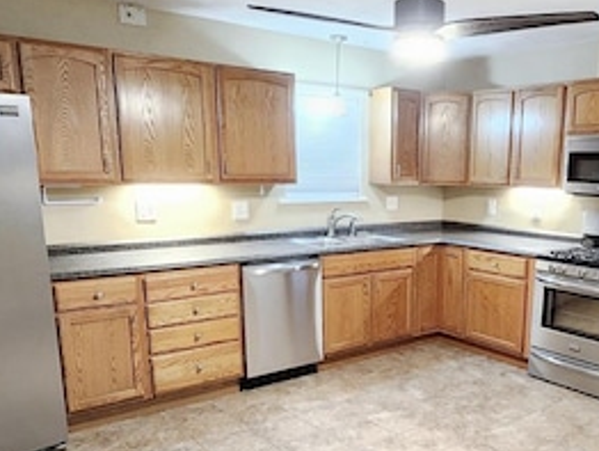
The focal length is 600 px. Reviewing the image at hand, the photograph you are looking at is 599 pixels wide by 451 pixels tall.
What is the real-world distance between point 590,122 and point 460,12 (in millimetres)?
1230

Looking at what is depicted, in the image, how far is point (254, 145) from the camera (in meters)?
4.44

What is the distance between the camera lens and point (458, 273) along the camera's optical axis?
4930 millimetres

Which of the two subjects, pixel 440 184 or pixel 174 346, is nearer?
pixel 174 346

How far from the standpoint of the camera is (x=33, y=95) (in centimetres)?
371

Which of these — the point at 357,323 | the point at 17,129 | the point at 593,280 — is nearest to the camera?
the point at 17,129

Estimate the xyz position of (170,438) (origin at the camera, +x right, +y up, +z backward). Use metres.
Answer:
(-0.72, -1.25, -3.50)

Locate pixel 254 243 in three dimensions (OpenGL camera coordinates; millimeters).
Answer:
(-298, -171, -4706)

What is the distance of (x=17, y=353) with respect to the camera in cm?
321

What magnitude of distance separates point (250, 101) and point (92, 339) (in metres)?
1.89

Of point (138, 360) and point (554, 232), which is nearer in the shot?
point (138, 360)

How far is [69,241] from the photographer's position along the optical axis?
4.13m

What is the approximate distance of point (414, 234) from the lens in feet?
18.4

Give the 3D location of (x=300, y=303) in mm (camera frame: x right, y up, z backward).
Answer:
(38, -578, -4301)

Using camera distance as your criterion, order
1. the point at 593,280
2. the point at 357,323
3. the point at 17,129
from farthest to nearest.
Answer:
the point at 357,323, the point at 593,280, the point at 17,129

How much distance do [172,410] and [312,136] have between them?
2.43 m

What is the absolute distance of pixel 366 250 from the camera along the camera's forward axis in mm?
4618

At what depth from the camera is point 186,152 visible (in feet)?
13.8

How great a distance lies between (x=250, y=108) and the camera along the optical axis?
4399 mm

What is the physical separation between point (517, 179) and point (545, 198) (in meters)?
0.38

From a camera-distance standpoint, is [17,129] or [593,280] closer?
[17,129]

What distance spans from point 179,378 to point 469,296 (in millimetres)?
2398

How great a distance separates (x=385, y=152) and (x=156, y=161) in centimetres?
198
